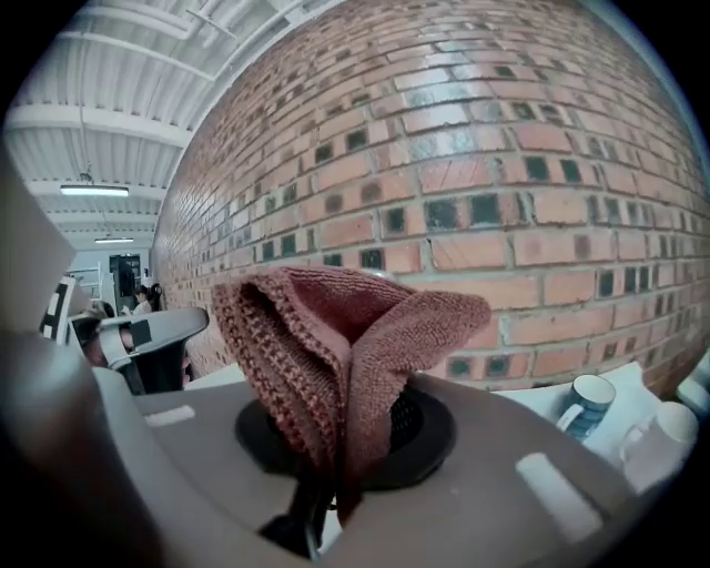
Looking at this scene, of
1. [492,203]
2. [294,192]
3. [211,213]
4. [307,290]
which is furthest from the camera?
[211,213]

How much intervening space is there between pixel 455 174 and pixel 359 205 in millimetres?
166

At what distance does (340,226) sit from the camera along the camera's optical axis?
305mm

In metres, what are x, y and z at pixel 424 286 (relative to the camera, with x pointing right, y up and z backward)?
(0.112, -0.009, -0.252)

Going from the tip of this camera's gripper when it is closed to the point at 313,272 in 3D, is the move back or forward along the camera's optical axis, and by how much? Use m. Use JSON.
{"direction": "back", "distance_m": 0.033}

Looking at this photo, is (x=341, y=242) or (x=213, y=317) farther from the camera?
(x=213, y=317)

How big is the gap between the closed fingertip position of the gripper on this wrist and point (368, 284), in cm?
5.8

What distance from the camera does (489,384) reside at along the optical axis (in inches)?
8.30

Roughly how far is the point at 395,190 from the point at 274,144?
0.391 metres

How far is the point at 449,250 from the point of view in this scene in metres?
0.229

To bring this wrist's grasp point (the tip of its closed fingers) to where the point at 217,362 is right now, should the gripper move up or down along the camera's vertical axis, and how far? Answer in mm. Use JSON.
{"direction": "down", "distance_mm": 363}

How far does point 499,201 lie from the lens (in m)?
0.186

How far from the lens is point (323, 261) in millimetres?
329

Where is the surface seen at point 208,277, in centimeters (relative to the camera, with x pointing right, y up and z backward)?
(-65.3, 1.3, -61.6)

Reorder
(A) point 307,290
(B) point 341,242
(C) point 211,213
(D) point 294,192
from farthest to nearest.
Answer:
(C) point 211,213
(D) point 294,192
(B) point 341,242
(A) point 307,290

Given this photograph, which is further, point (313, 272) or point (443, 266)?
point (443, 266)

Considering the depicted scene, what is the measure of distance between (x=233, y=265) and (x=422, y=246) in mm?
564

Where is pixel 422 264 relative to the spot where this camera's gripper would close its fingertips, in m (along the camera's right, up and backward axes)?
(0.115, 0.078, -0.144)

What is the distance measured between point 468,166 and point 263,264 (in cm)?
48.9

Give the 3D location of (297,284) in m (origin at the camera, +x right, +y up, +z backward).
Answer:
(-0.023, -0.002, -0.069)

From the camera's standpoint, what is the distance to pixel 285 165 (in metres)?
0.355

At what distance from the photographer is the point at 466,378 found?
22.8 centimetres

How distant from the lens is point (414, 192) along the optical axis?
0.241m

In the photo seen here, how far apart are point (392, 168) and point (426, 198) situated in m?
0.081

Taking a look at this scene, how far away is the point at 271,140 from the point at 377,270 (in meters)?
0.492

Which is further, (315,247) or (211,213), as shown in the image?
(211,213)

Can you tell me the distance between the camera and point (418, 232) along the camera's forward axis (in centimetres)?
24.7
